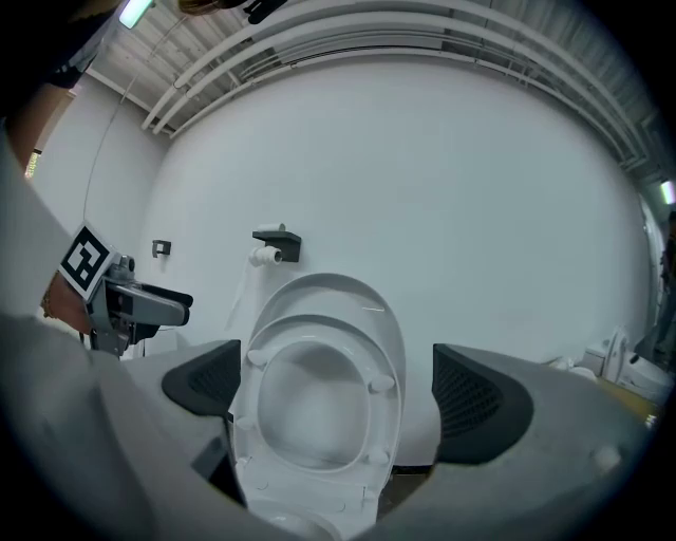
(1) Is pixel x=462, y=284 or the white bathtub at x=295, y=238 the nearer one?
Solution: Not in view
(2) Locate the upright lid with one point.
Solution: x=338, y=296
